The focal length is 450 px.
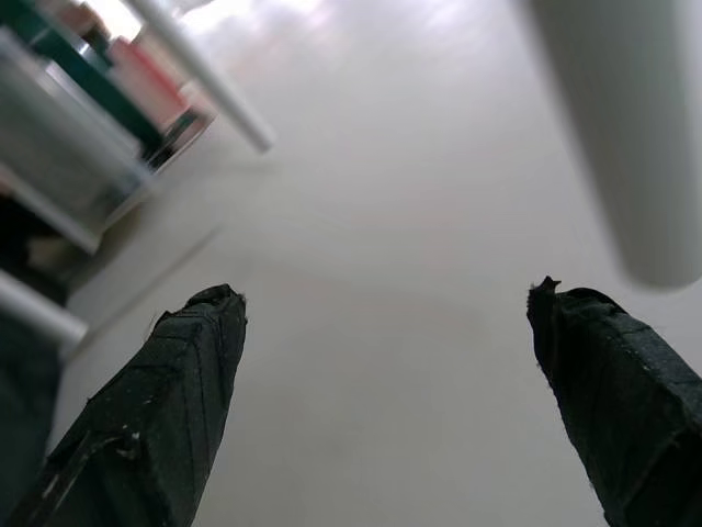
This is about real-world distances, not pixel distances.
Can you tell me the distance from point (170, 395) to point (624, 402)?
0.07m

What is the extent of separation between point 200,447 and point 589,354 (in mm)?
71

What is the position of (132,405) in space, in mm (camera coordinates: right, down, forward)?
(-32, 21, 63)

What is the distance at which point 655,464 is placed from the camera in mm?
66

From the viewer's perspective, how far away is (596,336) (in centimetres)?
7.9

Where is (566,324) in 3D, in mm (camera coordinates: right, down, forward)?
(42, 13, 88)

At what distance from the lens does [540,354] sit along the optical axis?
0.10 meters

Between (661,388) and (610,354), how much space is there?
11mm

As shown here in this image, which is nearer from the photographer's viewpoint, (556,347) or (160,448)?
(160,448)

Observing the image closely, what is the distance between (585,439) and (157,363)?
0.08m

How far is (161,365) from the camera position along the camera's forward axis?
0.07 metres

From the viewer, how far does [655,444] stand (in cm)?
6.6

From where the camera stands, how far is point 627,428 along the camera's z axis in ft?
0.24

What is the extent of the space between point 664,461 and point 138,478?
0.07m

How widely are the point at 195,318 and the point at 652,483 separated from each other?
0.08 meters

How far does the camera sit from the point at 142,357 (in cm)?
7.3

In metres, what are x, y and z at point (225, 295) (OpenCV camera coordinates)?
(-0.029, 0.009, 0.099)

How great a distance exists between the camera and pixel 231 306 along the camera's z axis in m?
0.10

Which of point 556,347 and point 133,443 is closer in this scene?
point 133,443

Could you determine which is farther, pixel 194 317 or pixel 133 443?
pixel 194 317

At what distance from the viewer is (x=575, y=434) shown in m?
0.09
